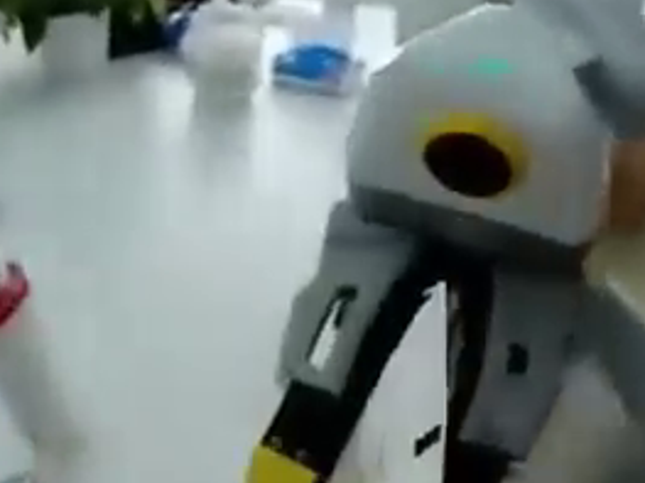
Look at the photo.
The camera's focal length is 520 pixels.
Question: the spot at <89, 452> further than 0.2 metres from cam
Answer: Yes.

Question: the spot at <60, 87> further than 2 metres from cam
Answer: No.

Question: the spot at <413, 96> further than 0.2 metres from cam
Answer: No.

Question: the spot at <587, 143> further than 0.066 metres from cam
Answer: Yes.

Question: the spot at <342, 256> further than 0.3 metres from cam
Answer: No.

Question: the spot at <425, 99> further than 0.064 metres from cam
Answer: Yes.

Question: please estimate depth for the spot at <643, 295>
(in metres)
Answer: 1.655 metres.

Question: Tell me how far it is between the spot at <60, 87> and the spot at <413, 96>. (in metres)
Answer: 0.905 metres.

